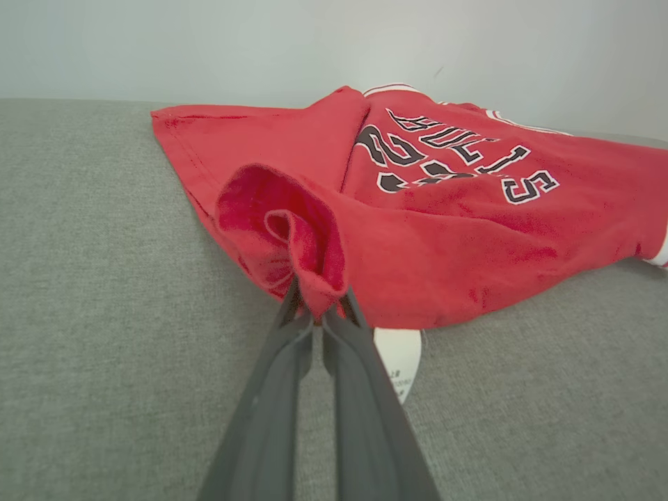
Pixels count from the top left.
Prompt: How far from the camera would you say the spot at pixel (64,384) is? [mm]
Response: Approximately 114 mm.

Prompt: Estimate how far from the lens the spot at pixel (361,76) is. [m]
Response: Approximately 0.453 m.

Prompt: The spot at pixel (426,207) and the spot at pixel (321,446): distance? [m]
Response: Approximately 0.141 m.

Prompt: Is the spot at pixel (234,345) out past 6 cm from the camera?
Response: Yes.

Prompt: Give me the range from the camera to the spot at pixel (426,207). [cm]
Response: Approximately 20.7 cm.

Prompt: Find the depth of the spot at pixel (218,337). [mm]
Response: Approximately 137 mm.

